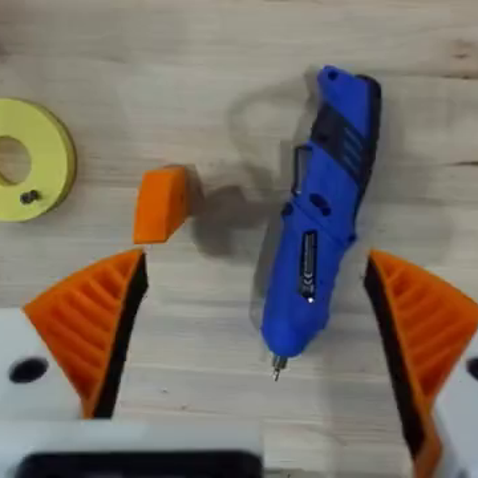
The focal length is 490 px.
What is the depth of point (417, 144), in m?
0.356
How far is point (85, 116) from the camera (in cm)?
35.9
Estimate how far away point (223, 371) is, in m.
0.399
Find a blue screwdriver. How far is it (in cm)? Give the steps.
Location: (324, 259)
Endpoints: (281, 368), (355, 74)
Span in pixels = √((355 − 281)² + (368 − 74)²) = 303 px
Real span ≈ 22.1 cm
Distance from the camera = focal length × real span ÷ span in pixels = 490 × 22.1 ÷ 303 = 35.7 cm
